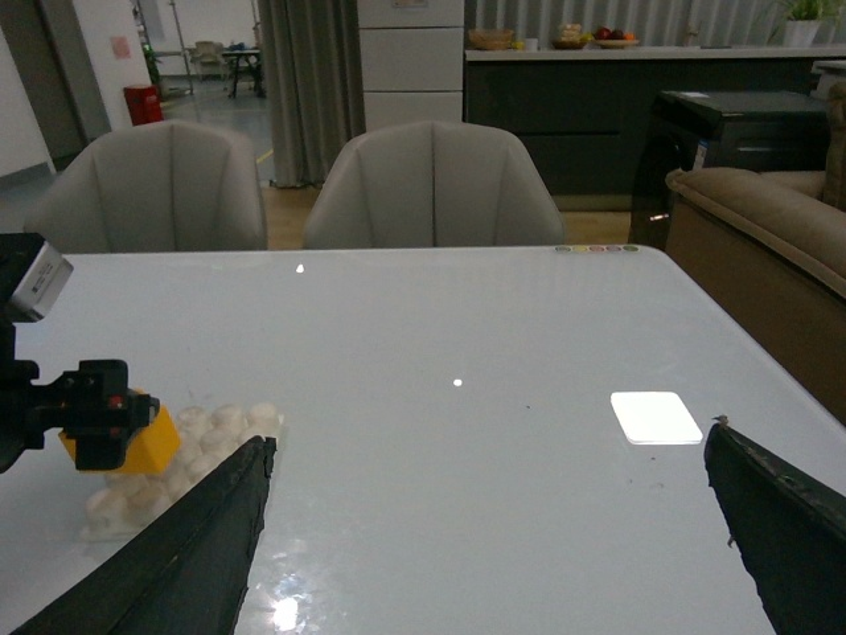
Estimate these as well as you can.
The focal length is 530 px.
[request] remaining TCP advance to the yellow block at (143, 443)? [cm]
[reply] Around 19.5 centimeters forward.
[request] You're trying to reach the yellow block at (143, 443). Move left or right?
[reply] Left for the yellow block at (143, 443).
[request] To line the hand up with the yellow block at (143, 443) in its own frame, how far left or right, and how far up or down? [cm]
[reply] Go 20.2 centimeters left and 18.3 centimeters down.
